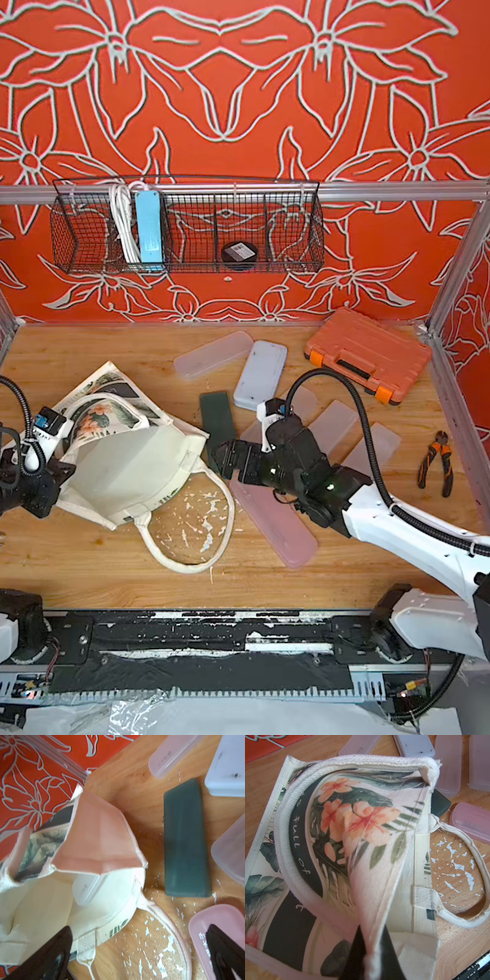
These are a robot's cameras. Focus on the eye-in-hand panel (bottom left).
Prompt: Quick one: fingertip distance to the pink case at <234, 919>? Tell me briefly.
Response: From the end effector fingertips to the pink case at <234, 919> it is 148 millimeters.

